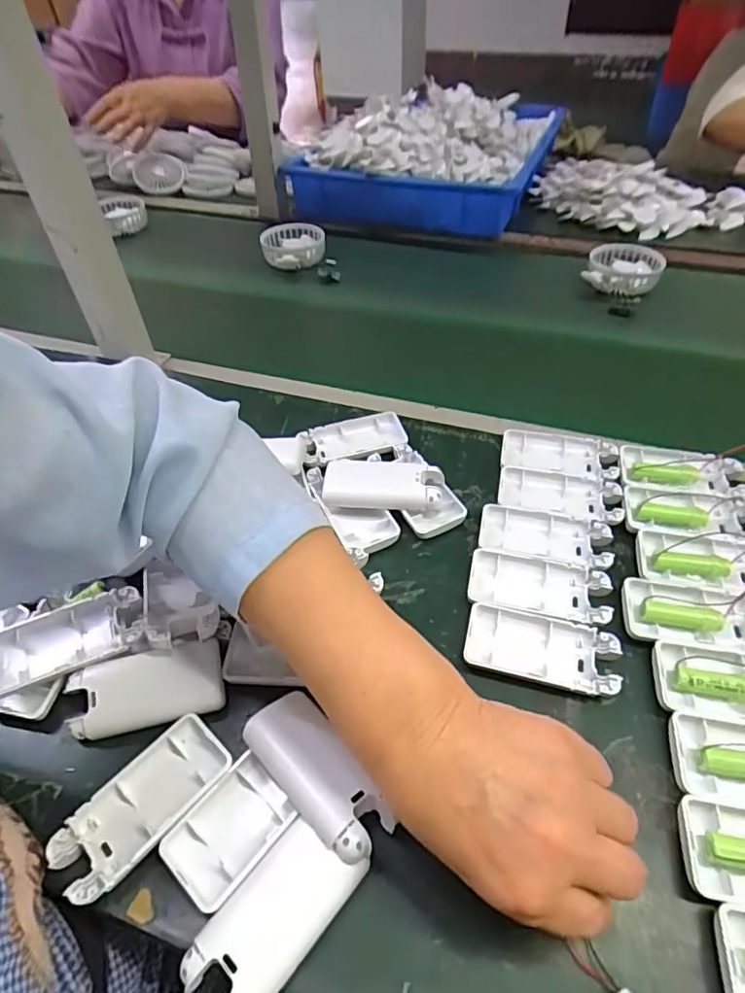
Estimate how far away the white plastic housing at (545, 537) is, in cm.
41.5
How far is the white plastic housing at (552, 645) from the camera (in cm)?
35.6
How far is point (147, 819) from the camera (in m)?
0.296
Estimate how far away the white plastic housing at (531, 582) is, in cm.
38.9
